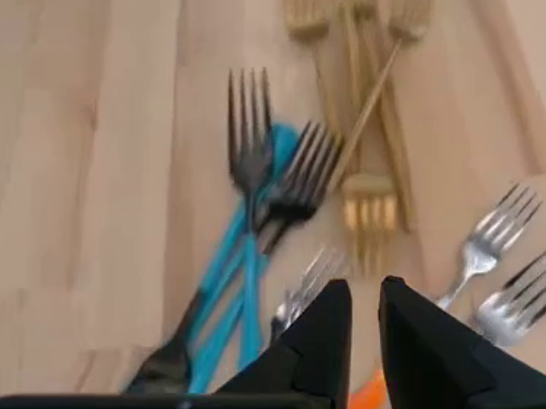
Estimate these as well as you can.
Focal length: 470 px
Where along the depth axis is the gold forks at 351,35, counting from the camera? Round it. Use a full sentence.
The camera sees the gold forks at 351,35 at a depth of 31 centimeters.
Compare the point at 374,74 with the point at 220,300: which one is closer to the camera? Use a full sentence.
Of the point at 220,300 and the point at 374,74, the one nearer the lens is the point at 220,300.
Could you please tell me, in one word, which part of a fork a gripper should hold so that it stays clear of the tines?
Handle.
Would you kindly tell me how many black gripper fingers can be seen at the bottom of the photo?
There are two black gripper fingers.
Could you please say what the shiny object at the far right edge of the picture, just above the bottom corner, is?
It is a silver-coloured metal fork.
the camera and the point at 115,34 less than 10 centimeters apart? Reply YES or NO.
NO
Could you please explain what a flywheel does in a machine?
A flywheel stores rotational energy and helps keep the machine's speed steady.
